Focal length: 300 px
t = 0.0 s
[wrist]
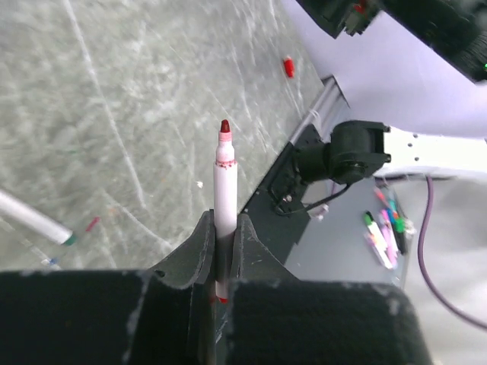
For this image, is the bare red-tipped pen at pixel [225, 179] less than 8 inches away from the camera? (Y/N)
Y
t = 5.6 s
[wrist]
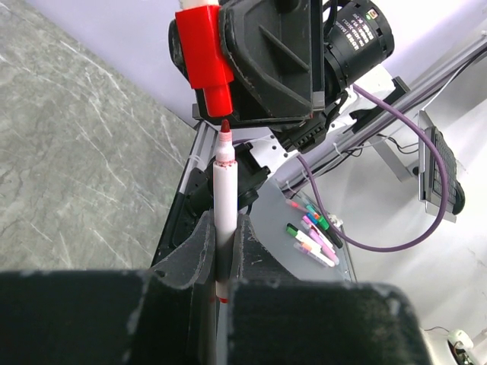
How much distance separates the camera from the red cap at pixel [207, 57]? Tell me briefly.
I'd estimate 3.6 inches.
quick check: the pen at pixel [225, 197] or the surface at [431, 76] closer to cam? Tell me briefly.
The nearer one is the pen at pixel [225, 197].
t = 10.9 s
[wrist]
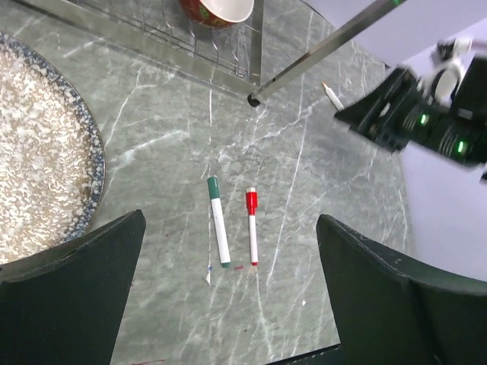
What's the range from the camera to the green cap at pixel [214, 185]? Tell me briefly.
The depth is 16.1 inches.
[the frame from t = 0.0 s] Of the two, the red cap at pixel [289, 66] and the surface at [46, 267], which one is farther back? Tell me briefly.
It's the red cap at pixel [289, 66].
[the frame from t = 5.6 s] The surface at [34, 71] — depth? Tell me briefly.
Its depth is about 18.1 inches.
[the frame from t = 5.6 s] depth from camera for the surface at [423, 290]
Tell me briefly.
Roughly 51.7 inches.
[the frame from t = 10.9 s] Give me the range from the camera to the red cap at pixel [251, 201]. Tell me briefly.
It's about 17.4 inches away.
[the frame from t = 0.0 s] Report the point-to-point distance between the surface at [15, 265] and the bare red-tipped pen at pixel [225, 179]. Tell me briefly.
Approximately 9.1 inches.
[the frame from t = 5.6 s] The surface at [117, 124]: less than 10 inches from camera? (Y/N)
N
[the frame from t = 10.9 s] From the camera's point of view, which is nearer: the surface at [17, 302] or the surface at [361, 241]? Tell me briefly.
Closer: the surface at [17, 302]
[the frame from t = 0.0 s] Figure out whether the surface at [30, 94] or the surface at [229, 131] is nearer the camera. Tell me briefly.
It looks like the surface at [229, 131] is nearer.
